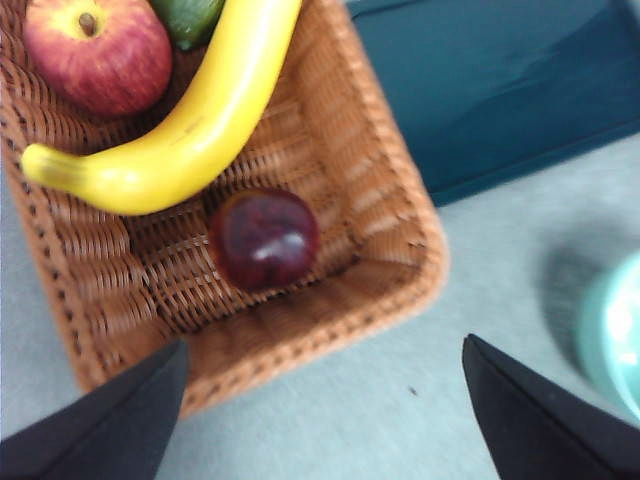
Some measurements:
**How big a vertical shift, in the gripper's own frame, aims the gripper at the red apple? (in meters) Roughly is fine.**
0.08m up.

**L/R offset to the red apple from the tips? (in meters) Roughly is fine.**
0.11m to the left.

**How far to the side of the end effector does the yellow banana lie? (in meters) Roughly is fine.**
0.08m to the left.

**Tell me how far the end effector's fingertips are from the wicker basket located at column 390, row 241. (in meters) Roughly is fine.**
About 0.15m.

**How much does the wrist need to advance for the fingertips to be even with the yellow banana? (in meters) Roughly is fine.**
About 0.15m.

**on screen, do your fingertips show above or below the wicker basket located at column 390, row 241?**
Below.

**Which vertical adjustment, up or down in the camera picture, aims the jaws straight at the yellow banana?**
Up.

